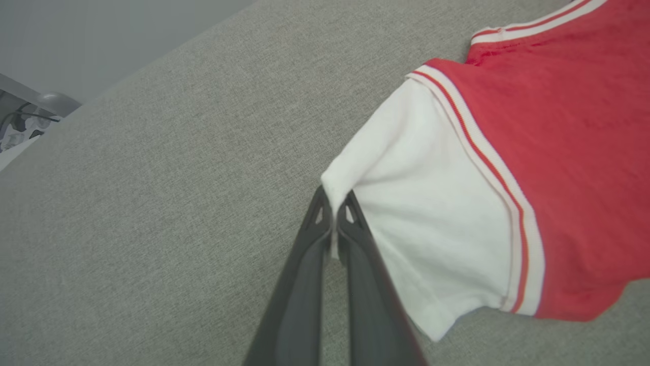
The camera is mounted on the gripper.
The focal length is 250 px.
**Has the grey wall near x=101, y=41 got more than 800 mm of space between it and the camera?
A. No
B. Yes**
A.

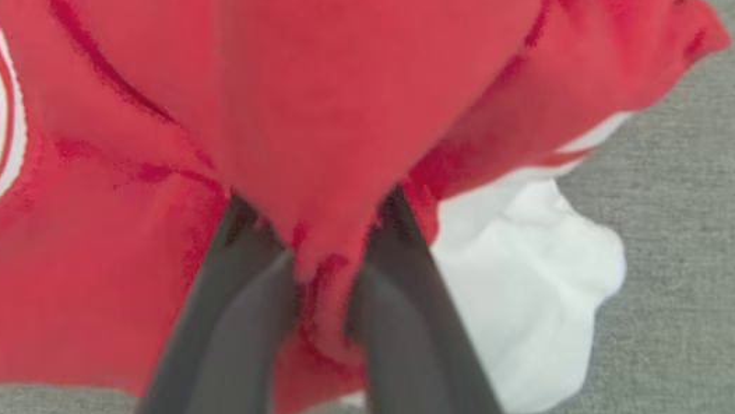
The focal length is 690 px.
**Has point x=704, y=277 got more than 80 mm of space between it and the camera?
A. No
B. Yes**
B.

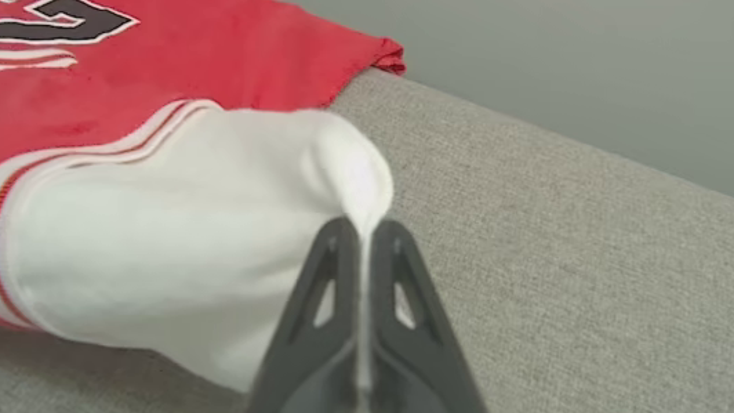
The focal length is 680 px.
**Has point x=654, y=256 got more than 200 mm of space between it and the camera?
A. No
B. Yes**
B.

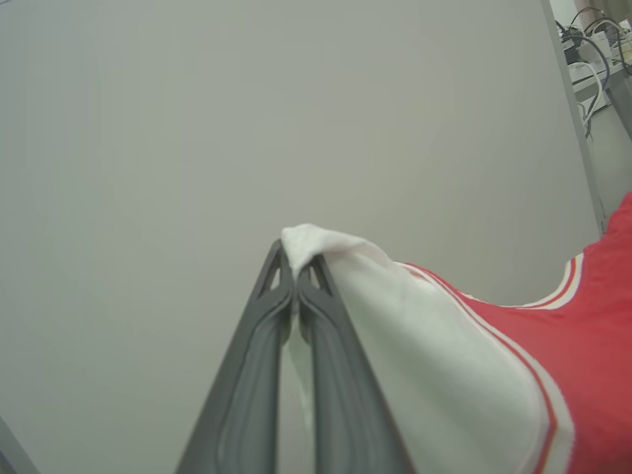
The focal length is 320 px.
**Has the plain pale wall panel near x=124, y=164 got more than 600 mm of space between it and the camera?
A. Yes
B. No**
B.

